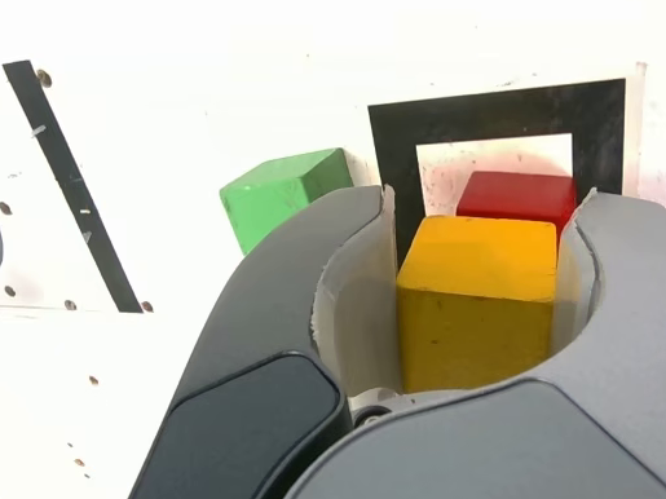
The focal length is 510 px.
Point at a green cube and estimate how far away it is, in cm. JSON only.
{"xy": [261, 199], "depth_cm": 19.6}
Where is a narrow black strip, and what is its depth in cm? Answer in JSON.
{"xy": [21, 74], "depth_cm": 25.4}
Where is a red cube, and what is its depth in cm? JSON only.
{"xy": [494, 194], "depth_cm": 18.5}
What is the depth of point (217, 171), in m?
0.246
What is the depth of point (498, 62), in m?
0.187
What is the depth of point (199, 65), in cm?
22.3
